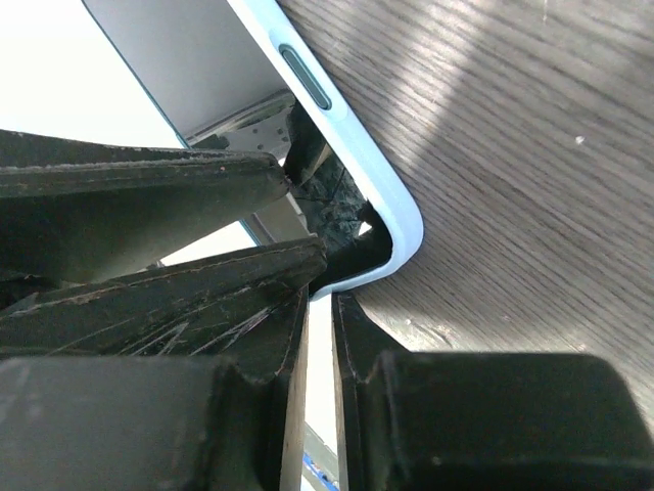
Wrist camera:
Estimate how far point (399, 357) lies from point (427, 225) in the physical scene. -> 6.8 centimeters.
What's the range from the camera to point (44, 306)? -> 6.5 centimeters.
Can you tell how far point (427, 225) is from the camera? -> 9.9 centimeters.
in the picture how much farther away point (291, 344) is than point (399, 357) -> 5.2 centimeters.
nearer the camera? point (298, 315) or point (60, 151) -> Point (60, 151).
How much distance separates the camera from point (63, 208)? -> 7.9 centimeters.
